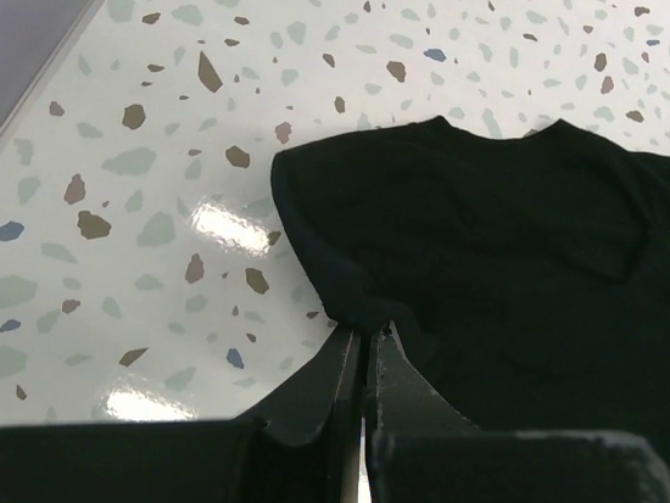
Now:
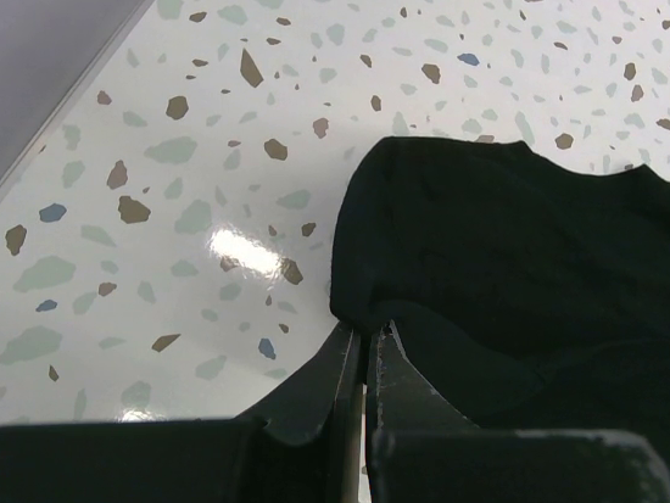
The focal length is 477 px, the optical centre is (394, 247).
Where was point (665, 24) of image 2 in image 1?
[638, 11]
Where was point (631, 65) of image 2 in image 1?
[602, 55]
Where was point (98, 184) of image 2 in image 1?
[55, 200]
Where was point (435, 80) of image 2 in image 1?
[400, 79]
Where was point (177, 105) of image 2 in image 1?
[133, 114]
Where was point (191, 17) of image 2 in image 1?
[144, 19]
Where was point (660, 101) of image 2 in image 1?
[631, 93]
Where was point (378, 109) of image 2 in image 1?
[341, 110]
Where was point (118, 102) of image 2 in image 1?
[72, 113]
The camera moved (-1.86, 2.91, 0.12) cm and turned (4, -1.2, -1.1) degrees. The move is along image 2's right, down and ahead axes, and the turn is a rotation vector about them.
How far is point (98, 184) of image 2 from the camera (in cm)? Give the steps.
In image 1: (55, 200)
Lens distortion: small
With the camera's turn undone = (55, 200) rotated by (-4, 1.2, 1.1) degrees = (72, 228)
Disparity in y = 228 − 184 = 44 px
Pixels from centre = 228 − 247 = -19 px
Depth = (focal length × move down − pixels from centre × move ahead) ÷ disparity = (477 × 2.91 − (-19) × 0.12) ÷ 44 = (1388.07 − (-2.28)) ÷ 44 = 1390.35 ÷ 44 = 31.6 cm
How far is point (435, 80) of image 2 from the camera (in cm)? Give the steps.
In image 1: (400, 79)
Lens distortion: small
With the camera's turn undone = (400, 79) rotated by (-4, 1.2, 1.1) degrees = (413, 116)
Disparity in y = 116 − 80 = 36 px
Pixels from centre = 116 − 247 = -131 px
Depth = (focal length × move down − pixels from centre × move ahead) ÷ disparity = (477 × 2.91 − (-131) × 0.12) ÷ 36 = (1388.07 − (-15.72)) ÷ 36 = 1403.79 ÷ 36 = 39.0 cm
